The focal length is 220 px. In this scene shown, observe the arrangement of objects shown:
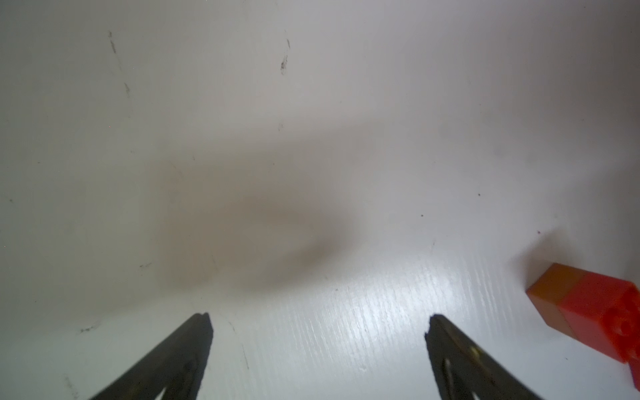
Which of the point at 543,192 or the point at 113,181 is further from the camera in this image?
the point at 543,192

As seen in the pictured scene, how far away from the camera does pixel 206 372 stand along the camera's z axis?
0.136 meters

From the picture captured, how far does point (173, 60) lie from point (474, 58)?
19.4 cm

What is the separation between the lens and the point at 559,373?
0.164 meters

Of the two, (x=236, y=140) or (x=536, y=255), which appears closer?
(x=236, y=140)

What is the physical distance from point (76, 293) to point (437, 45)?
26.4 cm

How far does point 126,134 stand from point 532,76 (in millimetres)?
269

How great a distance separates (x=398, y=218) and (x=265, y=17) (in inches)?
5.71

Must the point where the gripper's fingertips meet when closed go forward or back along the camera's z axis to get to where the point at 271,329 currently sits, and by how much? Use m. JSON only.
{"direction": "forward", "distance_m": 0.045}

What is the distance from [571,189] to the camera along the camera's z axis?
16.3 cm

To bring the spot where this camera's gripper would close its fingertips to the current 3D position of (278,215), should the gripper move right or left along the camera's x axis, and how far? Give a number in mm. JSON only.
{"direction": "left", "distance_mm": 25}

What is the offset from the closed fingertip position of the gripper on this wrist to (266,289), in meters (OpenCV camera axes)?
(-0.033, 0.003, 0.044)

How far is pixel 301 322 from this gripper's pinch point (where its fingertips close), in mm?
53

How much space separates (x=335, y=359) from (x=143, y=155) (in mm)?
167

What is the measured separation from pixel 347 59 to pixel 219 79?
3.16 inches

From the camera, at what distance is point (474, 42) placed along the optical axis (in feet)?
0.502

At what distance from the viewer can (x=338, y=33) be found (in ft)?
0.468

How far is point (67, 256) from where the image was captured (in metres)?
0.126

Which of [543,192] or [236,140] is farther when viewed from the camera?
[543,192]

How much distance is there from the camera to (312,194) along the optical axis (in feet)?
0.465

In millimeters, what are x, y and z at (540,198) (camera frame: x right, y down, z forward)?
(159, 0, 160)

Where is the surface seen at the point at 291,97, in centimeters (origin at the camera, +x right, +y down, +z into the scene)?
(-1.7, -5.9, 14.0)

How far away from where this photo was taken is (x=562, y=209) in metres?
0.162

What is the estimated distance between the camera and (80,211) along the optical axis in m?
0.127

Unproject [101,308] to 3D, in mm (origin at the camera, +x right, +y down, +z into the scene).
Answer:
(-126, 59, 129)
